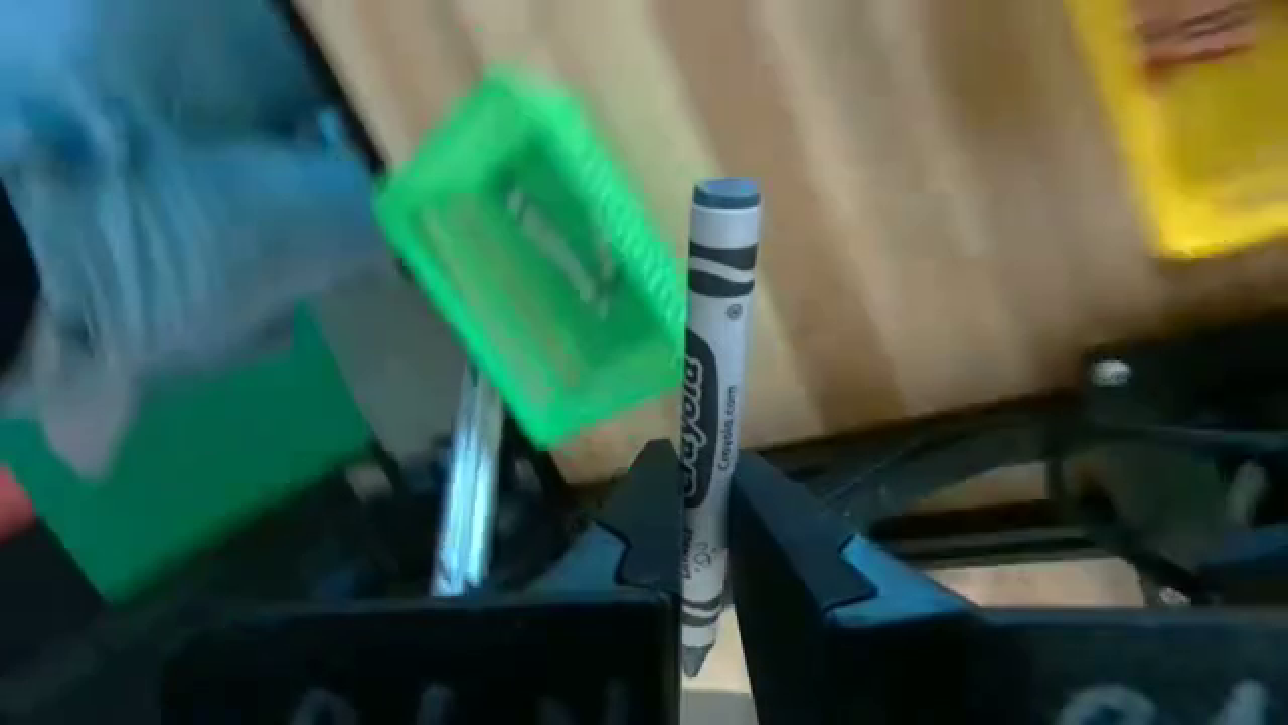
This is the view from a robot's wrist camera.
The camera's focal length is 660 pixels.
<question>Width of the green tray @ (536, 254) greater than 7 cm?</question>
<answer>yep</answer>
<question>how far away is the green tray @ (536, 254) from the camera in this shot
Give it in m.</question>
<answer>0.36 m</answer>
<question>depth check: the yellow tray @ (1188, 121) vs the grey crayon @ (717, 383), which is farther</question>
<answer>the yellow tray</answer>
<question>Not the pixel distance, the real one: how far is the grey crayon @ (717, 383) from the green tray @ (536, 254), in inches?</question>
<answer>11 in</answer>
